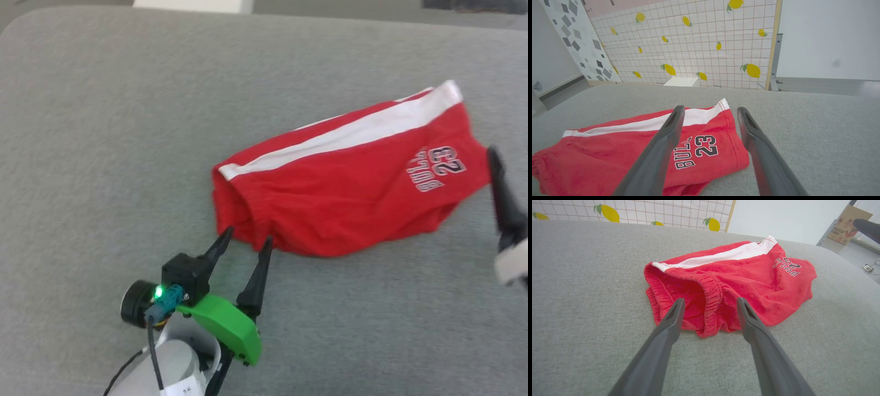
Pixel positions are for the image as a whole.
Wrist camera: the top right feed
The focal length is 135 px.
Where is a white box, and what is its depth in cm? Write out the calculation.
Pixel: (680, 81)
Edges: (667, 81), (699, 82)
Apparent span = sqrt((699 - 667)^2 + (82 - 81)^2) = 32 px
Real span ≈ 23.6 cm
Depth = focal length * real span / apparent span = 135 * 23.6 / 32 = 99.6 cm
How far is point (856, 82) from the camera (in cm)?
80.1
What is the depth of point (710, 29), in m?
0.741
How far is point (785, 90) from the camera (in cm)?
88.1
